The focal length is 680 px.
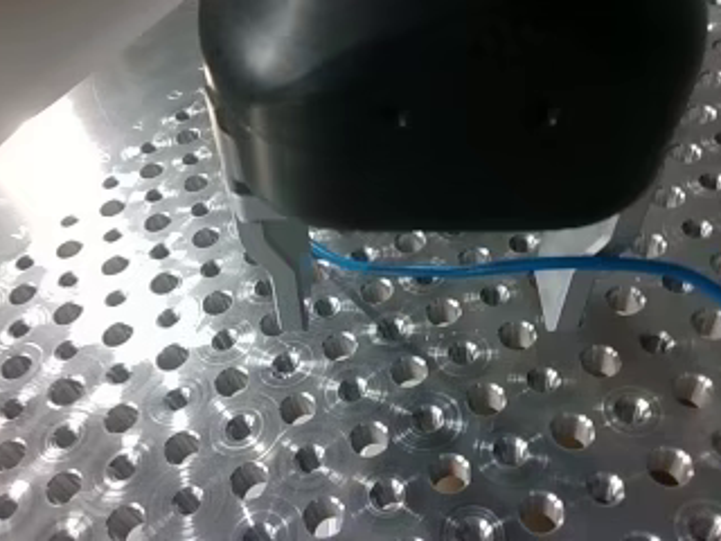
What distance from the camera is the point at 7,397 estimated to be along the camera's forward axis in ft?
0.602

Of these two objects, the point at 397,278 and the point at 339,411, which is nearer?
the point at 339,411

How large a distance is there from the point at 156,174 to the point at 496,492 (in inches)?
6.36

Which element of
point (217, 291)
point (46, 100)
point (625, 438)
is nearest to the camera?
point (625, 438)

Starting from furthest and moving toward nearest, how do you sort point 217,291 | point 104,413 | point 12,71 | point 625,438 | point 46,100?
point 12,71 > point 46,100 > point 217,291 > point 104,413 > point 625,438

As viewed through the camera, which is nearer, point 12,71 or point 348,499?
point 348,499

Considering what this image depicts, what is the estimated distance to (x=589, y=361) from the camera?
0.161 m

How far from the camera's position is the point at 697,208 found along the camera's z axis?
186 mm

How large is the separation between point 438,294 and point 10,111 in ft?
0.690

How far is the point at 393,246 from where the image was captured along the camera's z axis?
197 millimetres

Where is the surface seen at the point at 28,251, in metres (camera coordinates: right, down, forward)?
(-0.107, -0.006, 0.224)

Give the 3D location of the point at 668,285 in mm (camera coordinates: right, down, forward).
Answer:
(77, 4, 171)

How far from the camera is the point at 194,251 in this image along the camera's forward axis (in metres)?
0.210

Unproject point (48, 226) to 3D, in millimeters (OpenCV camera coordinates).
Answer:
(-103, -14, 230)

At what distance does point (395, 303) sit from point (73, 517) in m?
0.092

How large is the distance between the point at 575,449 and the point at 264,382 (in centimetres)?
7.6

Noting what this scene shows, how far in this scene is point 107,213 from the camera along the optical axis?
230 mm

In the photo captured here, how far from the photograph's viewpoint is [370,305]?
0.603 ft

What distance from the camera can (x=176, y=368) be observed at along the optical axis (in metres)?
0.180

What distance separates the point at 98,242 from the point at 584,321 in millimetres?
150

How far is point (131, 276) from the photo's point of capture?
0.208 m

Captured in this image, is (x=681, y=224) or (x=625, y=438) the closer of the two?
(x=625, y=438)

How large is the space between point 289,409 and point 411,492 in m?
0.038
